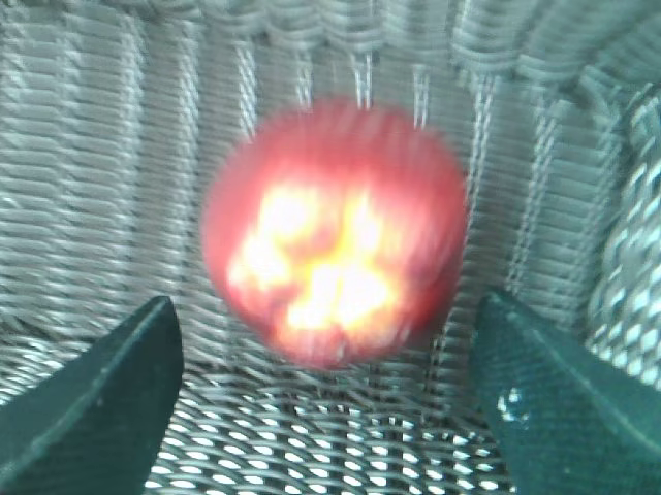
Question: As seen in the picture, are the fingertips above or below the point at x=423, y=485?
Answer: above

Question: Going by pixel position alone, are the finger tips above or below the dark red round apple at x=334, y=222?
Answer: below

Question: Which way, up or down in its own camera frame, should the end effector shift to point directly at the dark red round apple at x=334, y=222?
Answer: up

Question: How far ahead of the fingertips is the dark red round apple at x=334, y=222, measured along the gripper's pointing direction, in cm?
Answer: 0.5 centimeters

